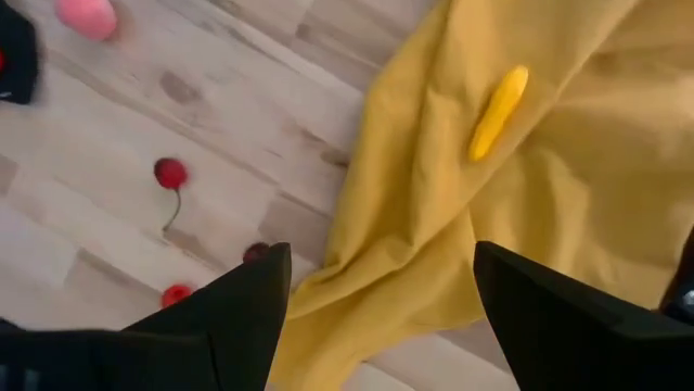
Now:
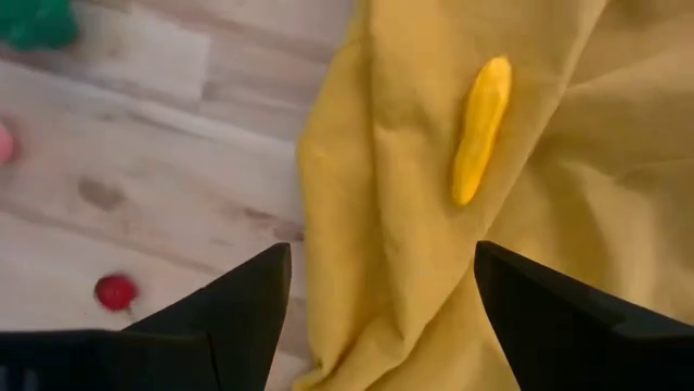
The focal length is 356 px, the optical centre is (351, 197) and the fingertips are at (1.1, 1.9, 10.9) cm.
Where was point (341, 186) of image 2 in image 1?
[392, 126]
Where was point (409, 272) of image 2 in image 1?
[427, 197]
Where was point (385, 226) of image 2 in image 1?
[418, 161]
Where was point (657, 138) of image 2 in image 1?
[604, 148]
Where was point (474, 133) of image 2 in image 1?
[495, 111]
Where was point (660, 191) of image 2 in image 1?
[596, 187]
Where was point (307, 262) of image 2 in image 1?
[349, 179]
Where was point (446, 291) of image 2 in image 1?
[447, 219]
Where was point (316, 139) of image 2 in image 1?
[384, 88]
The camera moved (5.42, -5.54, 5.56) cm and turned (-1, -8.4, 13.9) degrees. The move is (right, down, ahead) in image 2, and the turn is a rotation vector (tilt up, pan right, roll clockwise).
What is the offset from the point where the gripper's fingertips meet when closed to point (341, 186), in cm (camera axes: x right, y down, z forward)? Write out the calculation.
In image 1: (392, 126)
Lens distortion: small
Without the rotation = (392, 126) rotated by (1, 8.4, -13.9) degrees = (426, 103)
Shift in x = 426 - 341 = 85 px
Pixels from centre = 426 - 351 = 75 px
Depth = (focal length * move right - pixels from centre * move ahead) / shift = (356 * 5.42 - 75 * 5.56) / 85 = (1929.52 - 417) / 85 = 1512.52 / 85 = 17.8 cm
Right of the camera = (x - centre x) * depth / focal length = (341 - 351) * 17.8 / 356 = -0.5 cm
Down from the camera = (y - centre y) * depth / focal length = (186 - 197) * 17.8 / 356 = -0.6 cm
From the fingertips = (right, down, depth) - fingertips = (-0.5, -0.6, 17.8) - (1.1, 1.9, 10.9) = (-1.6, -2.5, 6.9) cm
Would closing now pinch that exact spot? no
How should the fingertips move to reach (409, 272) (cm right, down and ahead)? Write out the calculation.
In image 1: (427, 197)
Lens distortion: small
Without the rotation = (427, 197) rotated by (1, 8.4, -13.9) degrees = (480, 165)
Shift in y = 165 - 272 = -107 px
Pixels from centre = 165 - 197 = -32 px
Depth = (focal length * move down - pixels from centre * move ahead) / shift = (356 * (-5.54) - (-32) * 5.56) / (-107) = (-1972.24 - (-177.92)) / (-107) = -1794.32 / (-107) = 16.8 cm
Right of the camera = (x - centre x) * depth / focal length = (409 - 351) * 16.8 / 356 = 2.7 cm
Down from the camera = (y - centre y) * depth / focal length = (272 - 197) * 16.8 / 356 = 3.5 cm
From the fingertips = (right, down, depth) - fingertips = (2.7, 3.5, 16.8) - (1.1, 1.9, 10.9) = (1.6, 1.6, 5.9) cm
Would closing now pinch that exact spot? no
